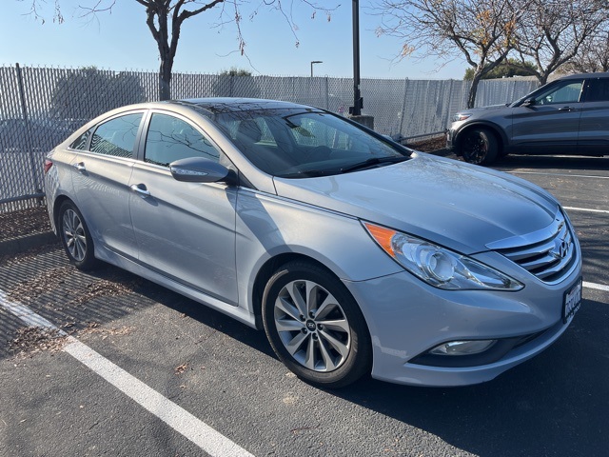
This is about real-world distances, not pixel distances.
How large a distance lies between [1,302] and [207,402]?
8.27 feet

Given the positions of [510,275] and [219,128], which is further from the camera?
[219,128]

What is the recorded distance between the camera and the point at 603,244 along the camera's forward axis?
17.7 ft

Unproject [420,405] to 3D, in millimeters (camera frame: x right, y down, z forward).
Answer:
(637, 973, 2867)

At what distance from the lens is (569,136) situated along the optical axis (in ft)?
34.0

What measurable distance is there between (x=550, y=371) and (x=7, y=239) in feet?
18.0

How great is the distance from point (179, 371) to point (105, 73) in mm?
5518

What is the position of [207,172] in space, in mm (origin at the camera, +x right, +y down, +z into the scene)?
(-592, -341, 3191)

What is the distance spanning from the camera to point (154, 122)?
4039 millimetres

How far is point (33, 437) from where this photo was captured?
2693 millimetres

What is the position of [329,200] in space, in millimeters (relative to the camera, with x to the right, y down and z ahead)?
(140, -156, 2895)

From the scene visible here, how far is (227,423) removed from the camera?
2.75m

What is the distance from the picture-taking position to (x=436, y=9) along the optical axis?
14734 millimetres

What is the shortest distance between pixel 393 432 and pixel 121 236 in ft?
8.77

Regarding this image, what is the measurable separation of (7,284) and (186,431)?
3.09 m

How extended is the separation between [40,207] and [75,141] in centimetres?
249

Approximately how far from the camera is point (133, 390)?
3.08 m

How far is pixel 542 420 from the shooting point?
2682 millimetres

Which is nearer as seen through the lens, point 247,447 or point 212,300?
point 247,447

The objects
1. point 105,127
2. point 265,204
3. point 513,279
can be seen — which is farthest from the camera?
point 105,127

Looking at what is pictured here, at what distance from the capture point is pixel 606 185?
28.5 ft

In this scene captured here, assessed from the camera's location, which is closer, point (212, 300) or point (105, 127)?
point (212, 300)

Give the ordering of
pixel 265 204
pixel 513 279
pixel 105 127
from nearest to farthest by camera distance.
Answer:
1. pixel 513 279
2. pixel 265 204
3. pixel 105 127
